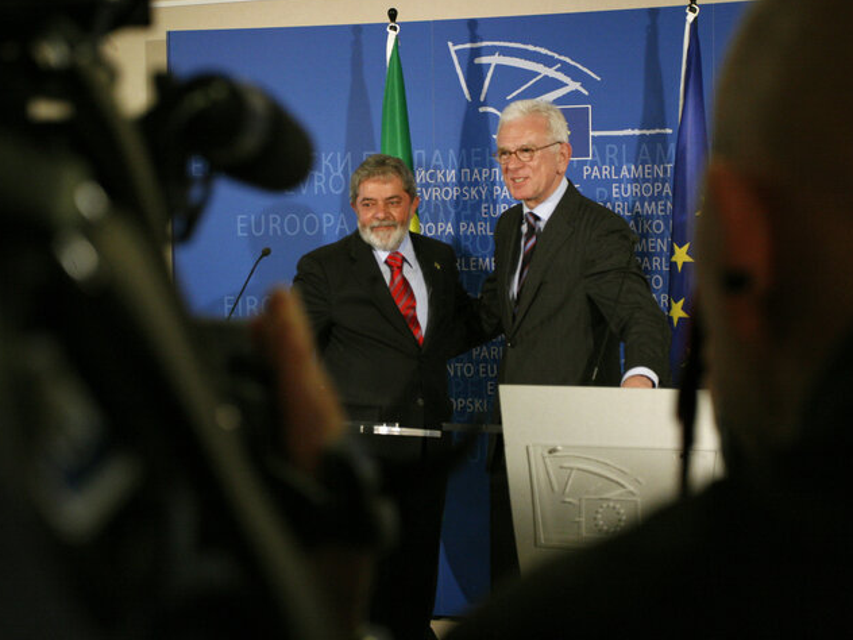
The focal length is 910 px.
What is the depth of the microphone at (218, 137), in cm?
46.6
